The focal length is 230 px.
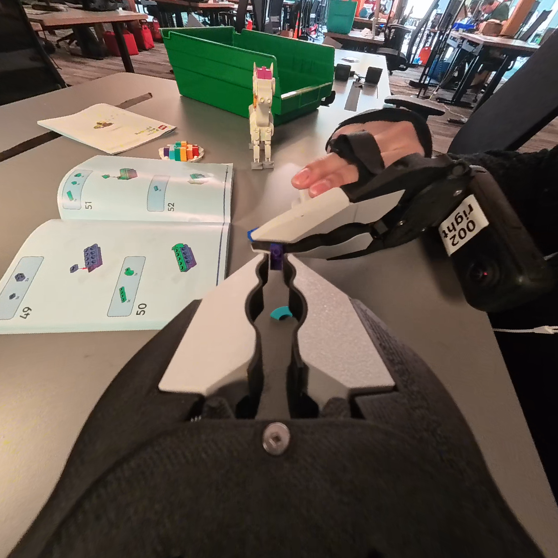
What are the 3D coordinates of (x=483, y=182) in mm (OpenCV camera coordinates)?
(151, -71, 173)

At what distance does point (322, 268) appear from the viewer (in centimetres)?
23.0

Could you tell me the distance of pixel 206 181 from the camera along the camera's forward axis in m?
0.274

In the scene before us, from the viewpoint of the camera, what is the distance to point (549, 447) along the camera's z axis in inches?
5.98

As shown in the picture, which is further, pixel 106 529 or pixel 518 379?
pixel 518 379

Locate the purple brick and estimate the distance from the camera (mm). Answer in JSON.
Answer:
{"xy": [276, 256], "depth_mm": 153}

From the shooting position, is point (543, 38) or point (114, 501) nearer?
point (114, 501)

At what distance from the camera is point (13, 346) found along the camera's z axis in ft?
0.528

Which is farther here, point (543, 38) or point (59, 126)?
point (543, 38)

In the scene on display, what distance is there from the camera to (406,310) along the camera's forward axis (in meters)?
0.206

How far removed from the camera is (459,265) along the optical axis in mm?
178

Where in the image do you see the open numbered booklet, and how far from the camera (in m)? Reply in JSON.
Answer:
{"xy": [126, 241], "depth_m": 0.214}

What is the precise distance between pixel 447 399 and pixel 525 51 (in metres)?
4.581

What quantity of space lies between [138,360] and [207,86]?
0.587 meters

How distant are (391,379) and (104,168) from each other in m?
0.343

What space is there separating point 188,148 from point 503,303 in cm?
40.4

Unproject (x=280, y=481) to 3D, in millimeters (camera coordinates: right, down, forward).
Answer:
(0, 38, 44)

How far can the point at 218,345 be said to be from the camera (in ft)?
0.249

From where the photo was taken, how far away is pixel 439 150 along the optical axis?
256.0 centimetres
